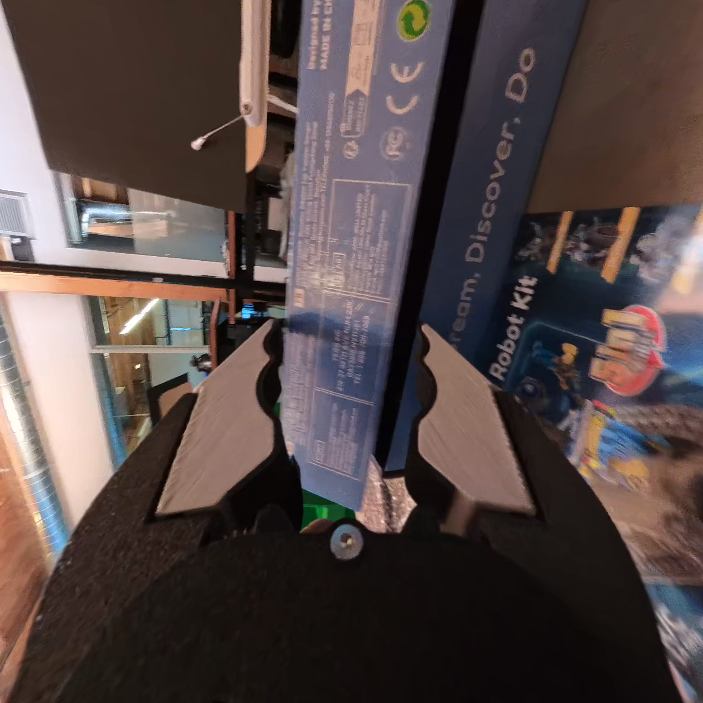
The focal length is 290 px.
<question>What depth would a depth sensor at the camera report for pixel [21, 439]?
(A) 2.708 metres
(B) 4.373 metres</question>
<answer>A</answer>
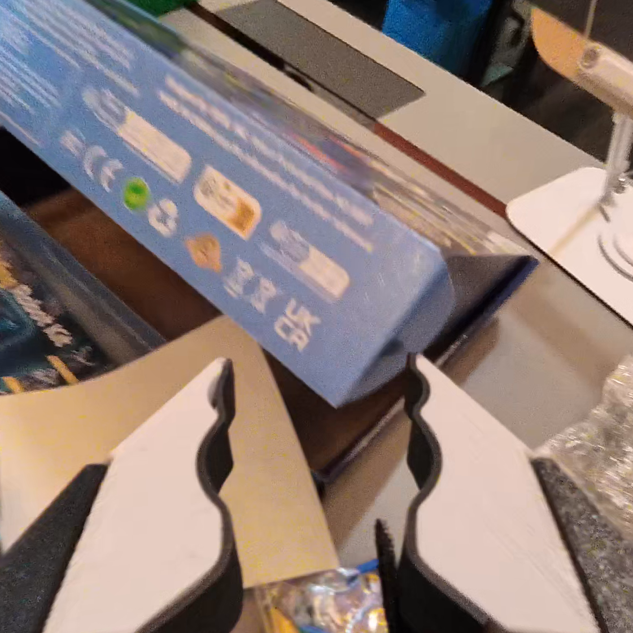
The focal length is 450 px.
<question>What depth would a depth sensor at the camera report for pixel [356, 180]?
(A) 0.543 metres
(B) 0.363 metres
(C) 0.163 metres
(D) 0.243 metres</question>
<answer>C</answer>
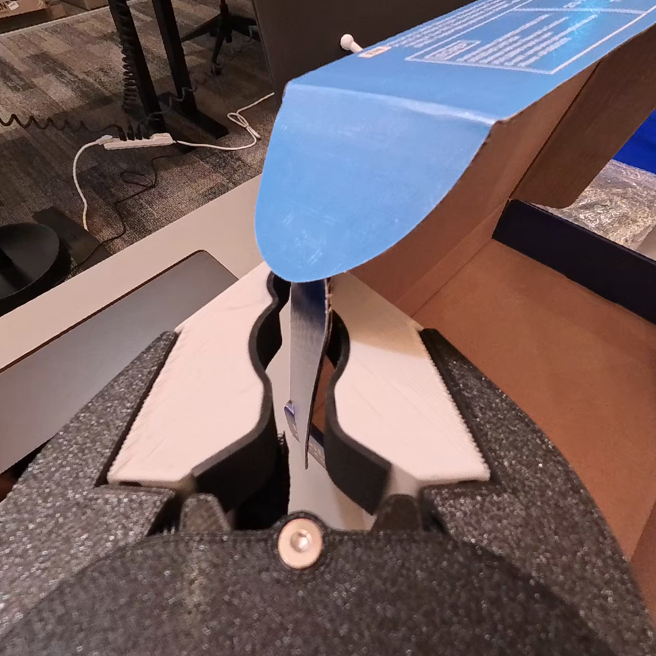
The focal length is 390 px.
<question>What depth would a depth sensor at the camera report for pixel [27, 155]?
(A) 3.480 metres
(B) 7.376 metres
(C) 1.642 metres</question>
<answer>C</answer>
